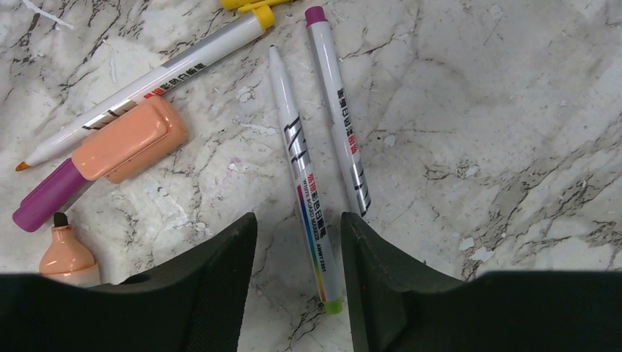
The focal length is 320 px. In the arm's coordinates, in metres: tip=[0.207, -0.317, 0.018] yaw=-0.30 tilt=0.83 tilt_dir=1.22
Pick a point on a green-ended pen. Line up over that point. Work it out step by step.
Green-ended pen: at (301, 183)
Spot straight below the gripper: (298, 218)
Offset right in the picture ≈ 0.001 m
Offset up in the picture ≈ 0.016 m
Picture right, in the arm's axes = (cos(yaw), sin(yaw)) = (cos(-0.30), sin(-0.30)) = (0.955, -0.296)
Picture up, in the arm's axes = (-sin(yaw), cos(yaw)) = (0.296, 0.955)
Move = offset right * picture right + offset up * picture up = 0.001 * (0.955, -0.296) + 0.016 * (0.296, 0.955) = (0.006, 0.015) m
Goal = tip + move = (0.207, -0.317) + (0.006, 0.015) = (0.213, -0.302) m
Length of the move = sqrt(0.006^2 + 0.015^2) = 0.016 m
Lined up before moving (within 0.02 m)? 0.016 < 0.02, so yes
